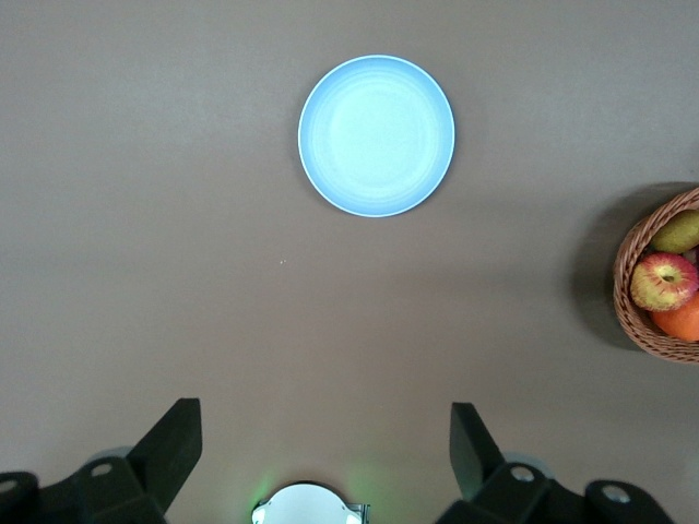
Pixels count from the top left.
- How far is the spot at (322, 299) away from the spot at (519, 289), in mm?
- 288 mm
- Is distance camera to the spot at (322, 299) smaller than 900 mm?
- yes
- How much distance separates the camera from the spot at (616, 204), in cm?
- 57.7 cm
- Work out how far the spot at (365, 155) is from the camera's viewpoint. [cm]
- 56.3 cm
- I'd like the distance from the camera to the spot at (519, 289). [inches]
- 24.2 in
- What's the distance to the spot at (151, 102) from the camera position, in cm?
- 55.9 cm
